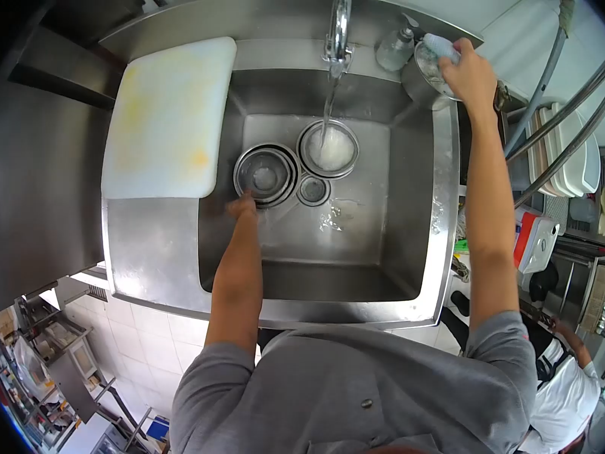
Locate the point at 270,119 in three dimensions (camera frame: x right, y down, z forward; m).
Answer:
(-0.113, -0.368, 0.734)

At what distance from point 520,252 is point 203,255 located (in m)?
1.121

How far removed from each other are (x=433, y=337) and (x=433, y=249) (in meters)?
1.312

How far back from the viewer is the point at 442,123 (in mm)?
434

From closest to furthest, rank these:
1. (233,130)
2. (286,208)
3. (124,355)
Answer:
(233,130)
(286,208)
(124,355)

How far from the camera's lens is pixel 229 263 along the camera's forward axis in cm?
39.9

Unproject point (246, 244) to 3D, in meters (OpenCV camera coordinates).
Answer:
(-0.110, 0.033, 0.443)

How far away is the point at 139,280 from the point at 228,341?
38.9 centimetres

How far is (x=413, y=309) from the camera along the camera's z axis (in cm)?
48.6

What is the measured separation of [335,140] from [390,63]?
0.321 metres

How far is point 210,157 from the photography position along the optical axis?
429 millimetres

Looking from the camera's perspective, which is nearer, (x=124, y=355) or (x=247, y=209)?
(x=247, y=209)

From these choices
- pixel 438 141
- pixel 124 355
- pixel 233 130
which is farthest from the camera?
pixel 124 355

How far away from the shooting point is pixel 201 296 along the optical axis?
48.2 centimetres

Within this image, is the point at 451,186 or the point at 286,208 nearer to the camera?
the point at 451,186

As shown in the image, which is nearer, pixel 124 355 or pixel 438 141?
pixel 438 141

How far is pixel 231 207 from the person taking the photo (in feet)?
1.874

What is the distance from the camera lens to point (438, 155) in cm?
44.4

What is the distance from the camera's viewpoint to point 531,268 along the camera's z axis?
22.49 inches

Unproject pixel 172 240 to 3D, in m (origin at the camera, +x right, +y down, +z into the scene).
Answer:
(-0.294, 0.028, 0.464)

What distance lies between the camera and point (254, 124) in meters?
0.731

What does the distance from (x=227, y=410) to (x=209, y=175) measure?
1.336ft

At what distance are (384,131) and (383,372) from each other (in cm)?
71.8
